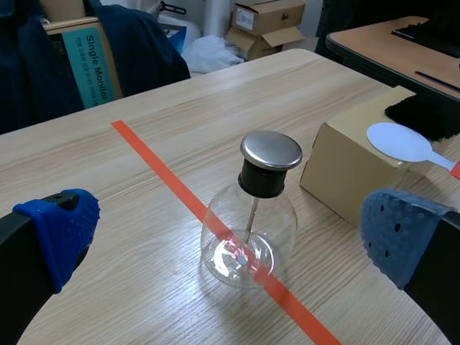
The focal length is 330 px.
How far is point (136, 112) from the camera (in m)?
0.55
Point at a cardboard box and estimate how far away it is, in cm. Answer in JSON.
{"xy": [82, 47], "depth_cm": 57.0}
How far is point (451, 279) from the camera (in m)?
0.08
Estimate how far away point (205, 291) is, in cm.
33.6
